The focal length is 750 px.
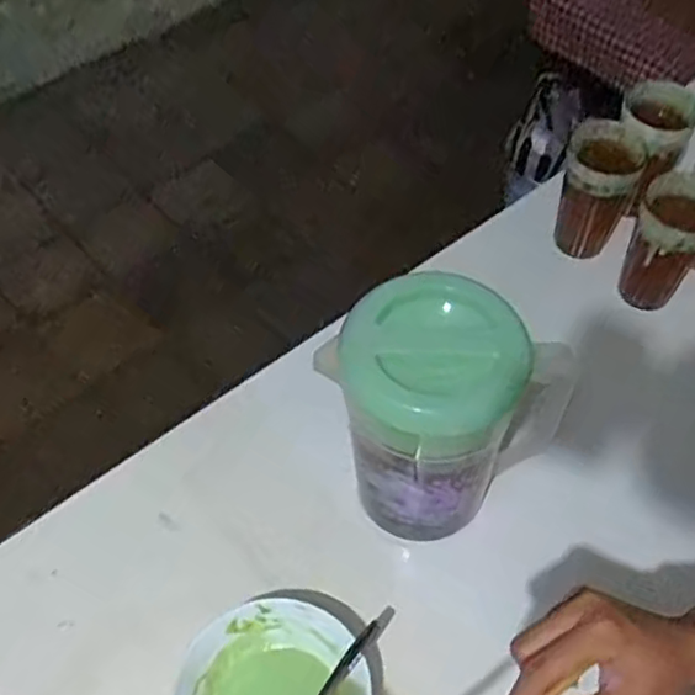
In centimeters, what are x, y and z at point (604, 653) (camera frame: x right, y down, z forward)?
(13.0, 15.5, 35.1)

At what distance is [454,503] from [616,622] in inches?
8.53

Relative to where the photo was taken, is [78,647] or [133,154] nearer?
[78,647]

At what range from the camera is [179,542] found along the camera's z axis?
663mm

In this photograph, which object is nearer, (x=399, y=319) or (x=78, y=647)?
(x=399, y=319)

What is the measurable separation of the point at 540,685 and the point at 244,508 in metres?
0.379

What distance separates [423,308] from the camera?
515mm

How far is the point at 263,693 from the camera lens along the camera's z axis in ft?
1.893

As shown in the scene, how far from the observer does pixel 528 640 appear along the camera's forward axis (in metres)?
0.377

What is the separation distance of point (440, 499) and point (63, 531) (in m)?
0.339

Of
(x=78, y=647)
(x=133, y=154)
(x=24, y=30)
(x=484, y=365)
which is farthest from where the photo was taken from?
(x=24, y=30)

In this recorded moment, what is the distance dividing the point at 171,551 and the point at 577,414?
0.429 meters

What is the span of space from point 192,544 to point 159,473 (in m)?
0.070

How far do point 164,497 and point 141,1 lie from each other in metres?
1.908

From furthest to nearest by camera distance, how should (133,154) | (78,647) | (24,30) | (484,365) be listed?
1. (24,30)
2. (133,154)
3. (78,647)
4. (484,365)

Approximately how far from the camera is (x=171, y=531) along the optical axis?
2.181 feet

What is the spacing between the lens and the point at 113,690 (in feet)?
1.970

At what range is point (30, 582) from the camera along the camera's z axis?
0.646 meters

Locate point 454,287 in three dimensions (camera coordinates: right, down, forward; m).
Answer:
(0.075, -0.038, 0.526)

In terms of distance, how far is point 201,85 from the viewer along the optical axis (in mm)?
2093

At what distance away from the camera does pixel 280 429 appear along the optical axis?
70.0 cm

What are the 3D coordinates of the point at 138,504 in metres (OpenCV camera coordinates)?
(-0.182, 0.142, 0.674)
